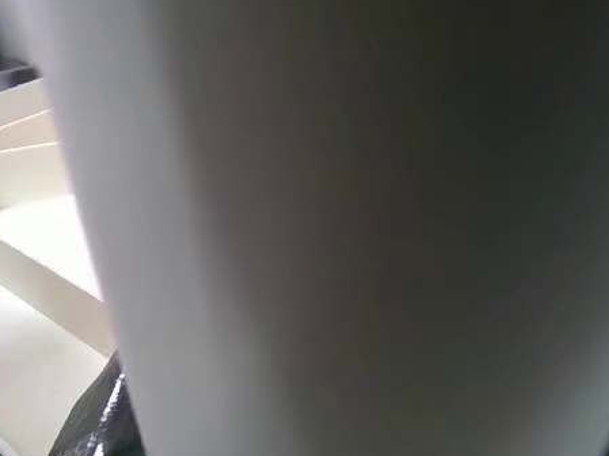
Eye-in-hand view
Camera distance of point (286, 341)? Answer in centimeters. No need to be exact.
Approx. 6 cm

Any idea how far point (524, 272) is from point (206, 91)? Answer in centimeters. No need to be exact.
Approx. 3 cm

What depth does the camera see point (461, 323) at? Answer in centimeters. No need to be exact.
Approx. 6 cm

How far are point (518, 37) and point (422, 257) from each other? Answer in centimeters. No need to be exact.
Approx. 2 cm

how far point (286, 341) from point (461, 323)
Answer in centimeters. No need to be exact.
Approx. 2 cm

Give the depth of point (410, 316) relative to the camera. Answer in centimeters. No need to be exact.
Approx. 6 cm

